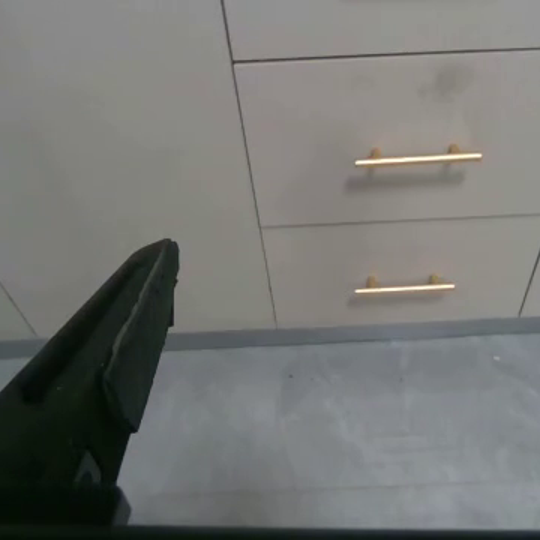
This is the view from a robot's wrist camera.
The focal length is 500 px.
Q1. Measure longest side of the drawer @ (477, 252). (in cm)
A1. ~41.1 cm

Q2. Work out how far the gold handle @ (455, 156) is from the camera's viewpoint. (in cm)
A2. ~61.7 cm

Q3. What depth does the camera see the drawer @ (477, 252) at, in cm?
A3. ~75.5 cm

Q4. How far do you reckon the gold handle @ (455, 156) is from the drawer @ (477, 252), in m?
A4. ~0.192 m

